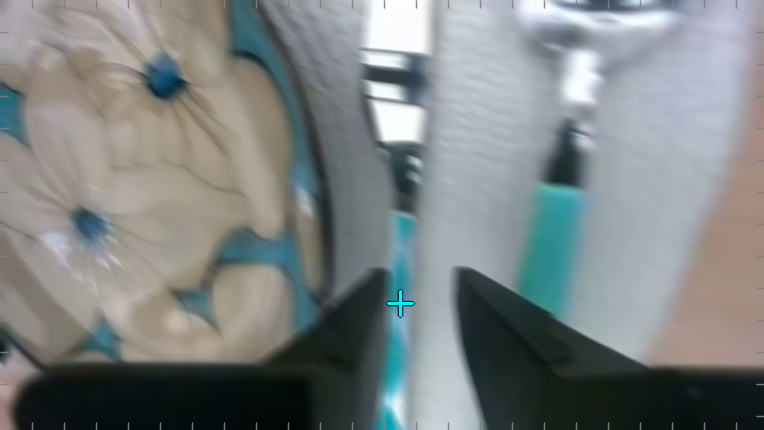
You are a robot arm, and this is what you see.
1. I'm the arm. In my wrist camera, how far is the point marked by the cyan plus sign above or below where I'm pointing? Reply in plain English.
Measured in the wrist cam image, the point marked by the cyan plus sign's vertical distance from the end effector's aim line is 0.017m down.
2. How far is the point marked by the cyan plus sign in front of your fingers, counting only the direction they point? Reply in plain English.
The approach-axis offset between the TCP and the point marked by the cyan plus sign is 0.016m.
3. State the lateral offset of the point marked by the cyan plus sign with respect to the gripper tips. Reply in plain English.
Measured sideways from the fingers, the position of the point marked by the cyan plus sign is 0.005m left.
